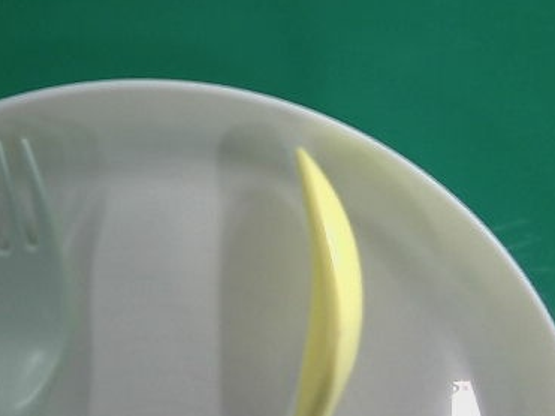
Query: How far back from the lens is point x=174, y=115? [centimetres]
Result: Approximately 14.1 centimetres.
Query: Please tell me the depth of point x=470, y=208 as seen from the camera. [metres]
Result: Approximately 0.164 metres.
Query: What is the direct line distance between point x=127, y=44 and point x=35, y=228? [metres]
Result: Approximately 0.046 metres.
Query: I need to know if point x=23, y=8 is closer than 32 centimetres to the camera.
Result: Yes.
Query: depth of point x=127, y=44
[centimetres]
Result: Approximately 15.4 centimetres.
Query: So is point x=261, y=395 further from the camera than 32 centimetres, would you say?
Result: No.
